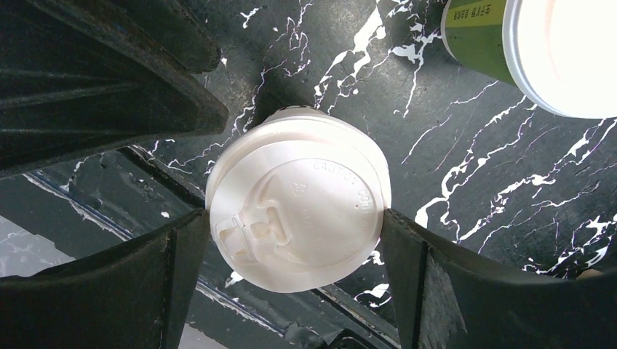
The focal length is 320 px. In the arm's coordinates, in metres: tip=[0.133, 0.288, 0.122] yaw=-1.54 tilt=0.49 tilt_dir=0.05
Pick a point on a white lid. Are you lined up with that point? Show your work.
White lid: pixel (298, 195)
Spot straight below the gripper: (292, 214)
Gap right in the picture ≈ 0.003 m
Gap up in the picture ≈ 0.015 m
Picture right, in the arm's axes = (cos(yaw), sin(yaw)) = (cos(-1.54), sin(-1.54)) = (0.031, -1.000)
Picture up, in the arm's axes = (-sin(yaw), cos(yaw)) = (1.000, 0.031)
Move = gap right × picture right + gap up × picture up = 0.003 × (0.031, -1.000) + 0.015 × (1.000, 0.031) = (0.015, -0.003) m
New position = tip + move = (0.133, 0.288) + (0.015, -0.003) = (0.148, 0.285) m
Length of the move = √(0.015² + (-0.003)²) = 0.015 m
Lined up (within 0.02 m)? 0.015 < 0.02, so yes
